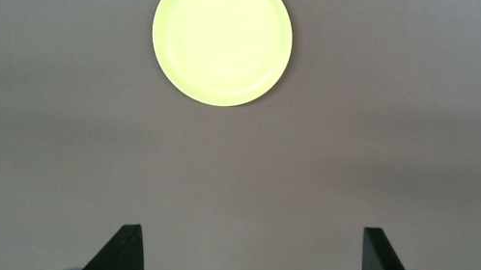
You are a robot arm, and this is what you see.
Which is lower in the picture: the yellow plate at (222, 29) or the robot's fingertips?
In the picture, the robot's fingertips appear lower than the yellow plate at (222, 29).
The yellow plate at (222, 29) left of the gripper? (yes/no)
yes
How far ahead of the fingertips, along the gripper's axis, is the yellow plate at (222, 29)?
About 0.360 meters, forward only.
